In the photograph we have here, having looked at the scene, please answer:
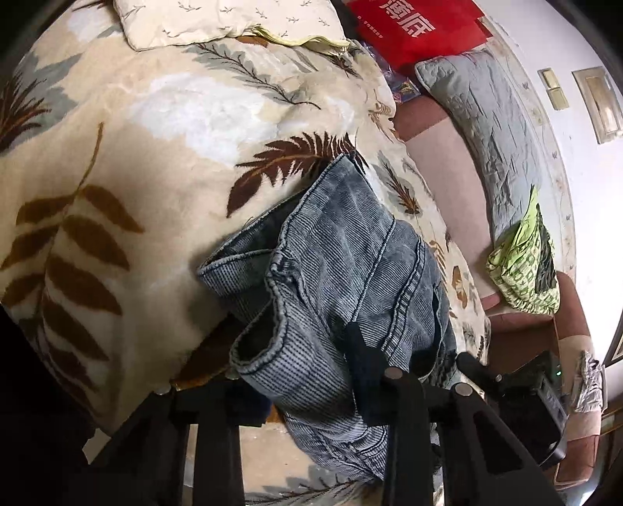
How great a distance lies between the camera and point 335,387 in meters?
0.08

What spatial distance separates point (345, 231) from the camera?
146mm

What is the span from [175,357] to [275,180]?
0.353ft

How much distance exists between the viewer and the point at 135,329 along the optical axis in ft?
0.25

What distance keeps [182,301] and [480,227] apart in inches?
30.82

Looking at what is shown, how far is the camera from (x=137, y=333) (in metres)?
0.08

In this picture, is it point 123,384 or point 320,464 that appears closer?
point 123,384

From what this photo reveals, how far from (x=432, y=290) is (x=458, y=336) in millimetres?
276

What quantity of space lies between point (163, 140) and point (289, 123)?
93mm

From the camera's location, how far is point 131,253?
0.261 feet

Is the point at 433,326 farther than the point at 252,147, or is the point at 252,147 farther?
the point at 433,326

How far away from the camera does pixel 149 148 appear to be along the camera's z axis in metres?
0.09

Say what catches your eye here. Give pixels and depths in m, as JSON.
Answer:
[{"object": "leaf-print blanket", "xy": [117, 187], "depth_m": 0.077}, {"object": "pants", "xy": [343, 273], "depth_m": 0.134}]

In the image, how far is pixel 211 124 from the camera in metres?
0.12

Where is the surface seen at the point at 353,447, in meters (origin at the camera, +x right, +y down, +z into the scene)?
(0.023, 0.093, 0.097)

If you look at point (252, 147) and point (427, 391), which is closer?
point (427, 391)

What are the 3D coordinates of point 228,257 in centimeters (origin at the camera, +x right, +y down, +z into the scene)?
(-3.6, -0.5, 10.0)

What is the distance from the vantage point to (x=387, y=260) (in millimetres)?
160
